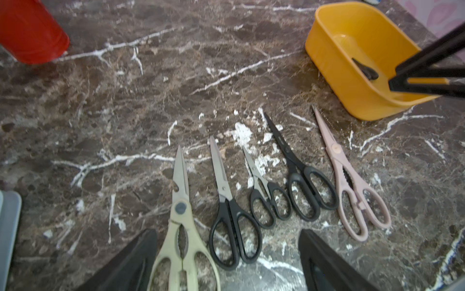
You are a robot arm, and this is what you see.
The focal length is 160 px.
> Is the cream-handled scissors near (x=339, y=161) beyond where the jaws end up after a 24 cm advance along their pointing direction?
No.
> How big is the gap between the gripper tips and the black-handled scissors near (x=302, y=179)?
18.5 cm.
> In this picture, the cream-handled scissors near (x=339, y=161) is left of the gripper or right?
Right.
